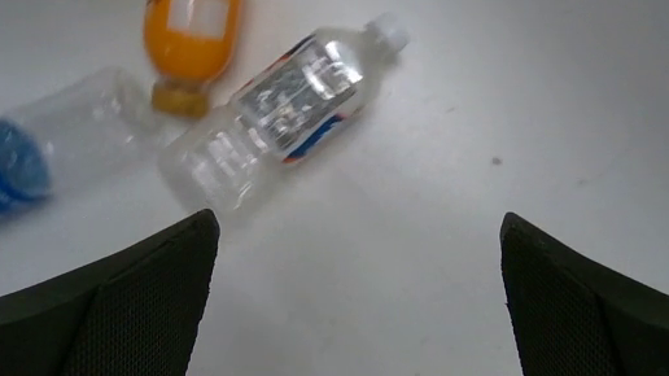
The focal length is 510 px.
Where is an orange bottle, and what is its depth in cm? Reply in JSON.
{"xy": [192, 12], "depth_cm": 33.9}
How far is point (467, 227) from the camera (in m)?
0.409
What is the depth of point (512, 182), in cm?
41.3
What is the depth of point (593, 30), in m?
0.425
